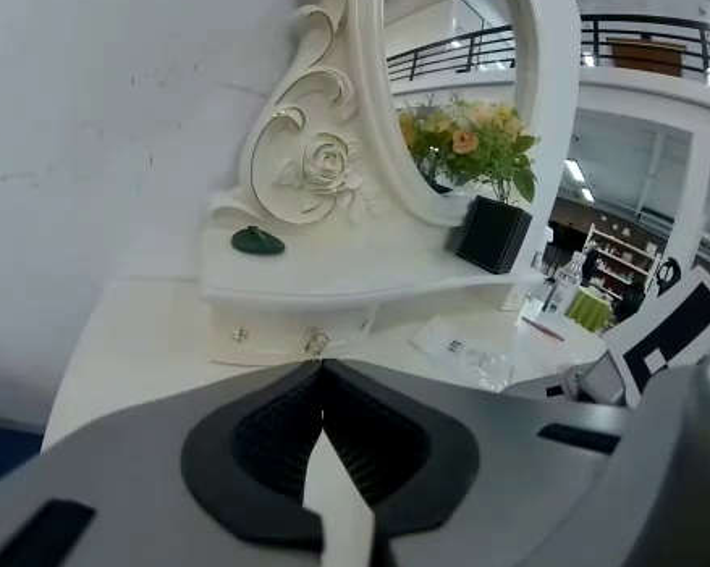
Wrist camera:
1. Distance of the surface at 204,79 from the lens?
approx. 17.0 cm
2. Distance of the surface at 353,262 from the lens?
approx. 28.2 cm
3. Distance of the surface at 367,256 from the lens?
approx. 32.0 cm
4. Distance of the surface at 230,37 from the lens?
approx. 15.8 cm
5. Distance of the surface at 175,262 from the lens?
approx. 25.0 cm
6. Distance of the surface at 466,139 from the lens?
approx. 29.5 cm
